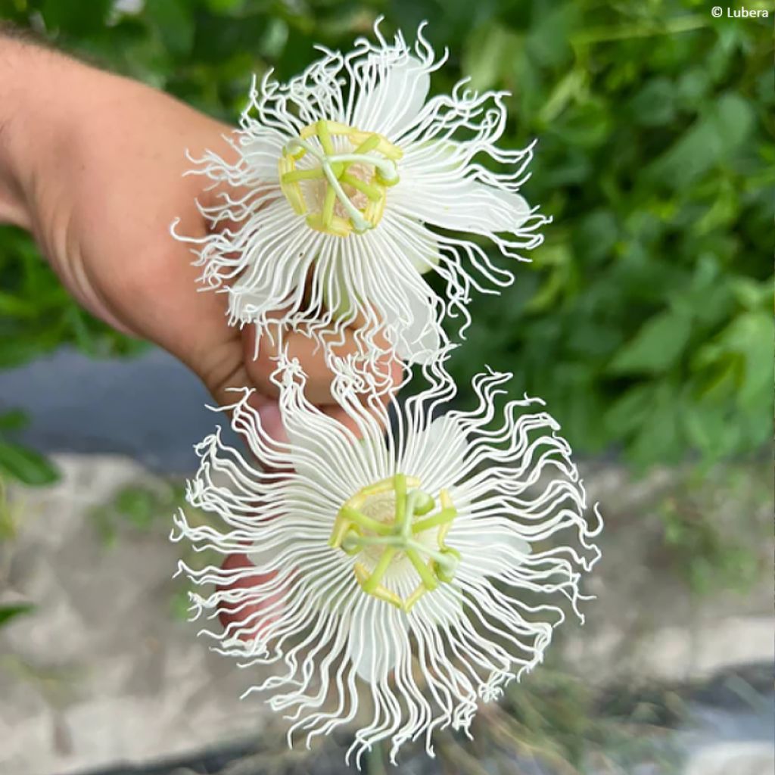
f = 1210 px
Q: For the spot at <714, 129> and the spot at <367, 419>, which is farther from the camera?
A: the spot at <714, 129>
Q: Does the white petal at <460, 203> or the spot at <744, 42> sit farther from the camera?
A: the spot at <744, 42>
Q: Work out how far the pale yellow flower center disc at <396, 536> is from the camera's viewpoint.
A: 0.199 metres
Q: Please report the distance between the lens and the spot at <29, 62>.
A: 0.247 metres
